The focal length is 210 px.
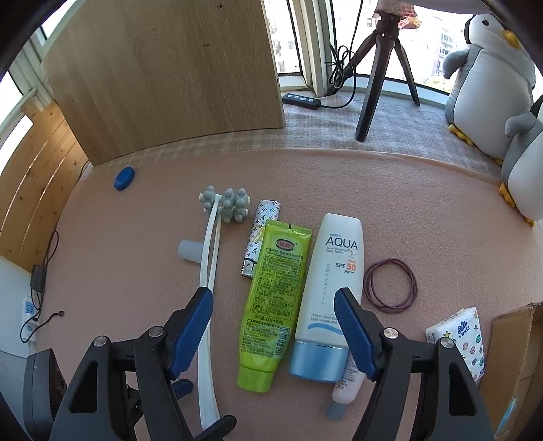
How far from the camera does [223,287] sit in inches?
7.75

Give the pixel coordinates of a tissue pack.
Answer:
(462, 339)

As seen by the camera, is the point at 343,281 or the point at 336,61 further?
the point at 336,61

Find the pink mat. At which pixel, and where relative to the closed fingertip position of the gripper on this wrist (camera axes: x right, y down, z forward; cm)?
(424, 204), offset (17.1, -7.2, 6.0)

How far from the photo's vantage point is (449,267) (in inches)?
6.11

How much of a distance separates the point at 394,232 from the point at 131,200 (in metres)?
0.38

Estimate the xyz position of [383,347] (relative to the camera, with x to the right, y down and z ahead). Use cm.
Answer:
(4.2, 4.3, 6.3)

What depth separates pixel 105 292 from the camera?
0.737 feet

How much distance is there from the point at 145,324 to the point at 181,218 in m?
0.14

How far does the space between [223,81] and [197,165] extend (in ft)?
0.43

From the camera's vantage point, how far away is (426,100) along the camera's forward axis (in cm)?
26.2

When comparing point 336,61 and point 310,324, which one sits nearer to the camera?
point 310,324

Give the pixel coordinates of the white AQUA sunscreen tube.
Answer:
[331,288]

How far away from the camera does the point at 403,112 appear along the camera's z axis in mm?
263

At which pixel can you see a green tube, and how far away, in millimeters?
(275, 299), 170 millimeters

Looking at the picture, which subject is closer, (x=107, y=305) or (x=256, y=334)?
(x=256, y=334)

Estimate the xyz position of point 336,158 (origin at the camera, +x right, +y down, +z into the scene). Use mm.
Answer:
(78, -95, 238)

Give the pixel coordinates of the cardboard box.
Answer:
(512, 356)

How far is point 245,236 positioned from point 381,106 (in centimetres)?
31.8

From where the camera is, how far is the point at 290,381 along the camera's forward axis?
0.15m

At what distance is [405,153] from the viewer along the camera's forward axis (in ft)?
0.74

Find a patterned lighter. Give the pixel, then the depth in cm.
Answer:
(258, 237), 20.1 cm

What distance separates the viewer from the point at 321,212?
211 mm
